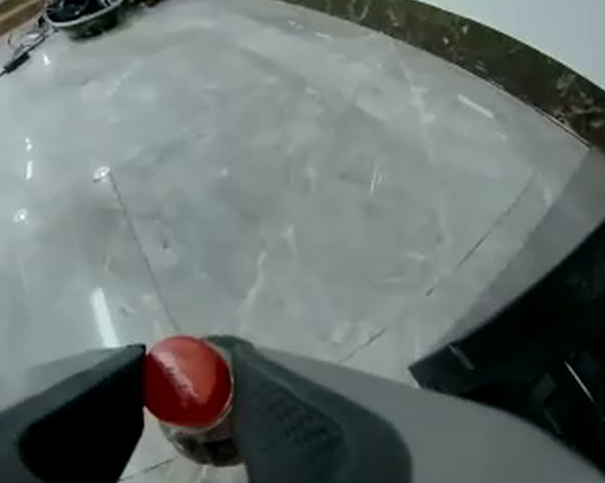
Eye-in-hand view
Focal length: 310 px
Of the spot at (149, 25) and the soda bottle at (189, 386), which is a longer way from the camera?
the spot at (149, 25)

Of the spot at (181, 59) and the spot at (165, 159), which is a longer way from the camera?
the spot at (181, 59)

Of the spot at (372, 368) and the spot at (92, 228), which is a longer way from the camera?
the spot at (92, 228)

Of the spot at (350, 274) and the spot at (141, 449), which is a longer way from the camera?
the spot at (350, 274)

Distance from the spot at (181, 59) to the soda bottle at (189, 386), in inches?
30.0 inches

How much is the distance from the spot at (92, 228) to the spot at (350, 274), in inches?
13.6 inches

The spot at (141, 449) and the spot at (372, 368): distance, in inches?
9.1 inches

How far would I have to move to get from the spot at (165, 159) to the spot at (149, 25) in a straight line, in inches?
29.6 inches

